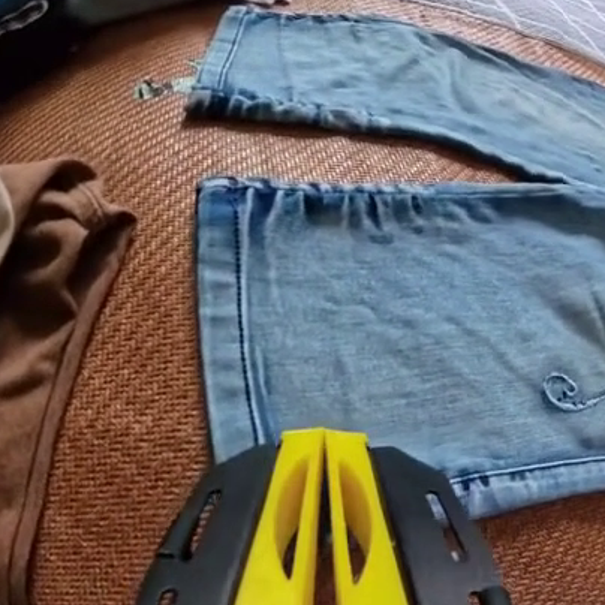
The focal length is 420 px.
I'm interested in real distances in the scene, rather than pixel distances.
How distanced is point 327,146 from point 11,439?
0.34m

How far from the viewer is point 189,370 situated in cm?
25.3

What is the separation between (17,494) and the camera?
7.91 inches

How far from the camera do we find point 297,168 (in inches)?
14.42

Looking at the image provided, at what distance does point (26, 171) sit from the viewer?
10.33 inches

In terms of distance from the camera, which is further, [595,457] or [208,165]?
[208,165]

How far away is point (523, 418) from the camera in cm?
25.6

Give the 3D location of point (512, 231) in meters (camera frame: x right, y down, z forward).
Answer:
(0.178, -0.070, 0.343)

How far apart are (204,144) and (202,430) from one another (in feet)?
0.84

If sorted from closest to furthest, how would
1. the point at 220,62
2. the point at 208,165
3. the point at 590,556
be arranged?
1. the point at 590,556
2. the point at 208,165
3. the point at 220,62

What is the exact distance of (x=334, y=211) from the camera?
31.9 cm

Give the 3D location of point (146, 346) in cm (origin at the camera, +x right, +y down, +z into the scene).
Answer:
(-10.1, 2.4, 26.2)

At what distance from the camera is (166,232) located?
1.017ft

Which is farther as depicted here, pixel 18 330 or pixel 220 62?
pixel 220 62

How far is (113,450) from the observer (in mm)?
228

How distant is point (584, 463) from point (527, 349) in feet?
0.31

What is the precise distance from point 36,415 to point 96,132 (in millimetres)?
269

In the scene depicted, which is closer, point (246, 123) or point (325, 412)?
point (325, 412)

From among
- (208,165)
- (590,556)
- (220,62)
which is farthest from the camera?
(220,62)

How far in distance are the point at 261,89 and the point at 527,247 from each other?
0.29 meters

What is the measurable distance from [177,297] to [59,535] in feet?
0.56

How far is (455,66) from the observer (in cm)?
49.5

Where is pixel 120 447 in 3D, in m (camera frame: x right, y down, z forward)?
(-0.110, 0.080, 0.228)
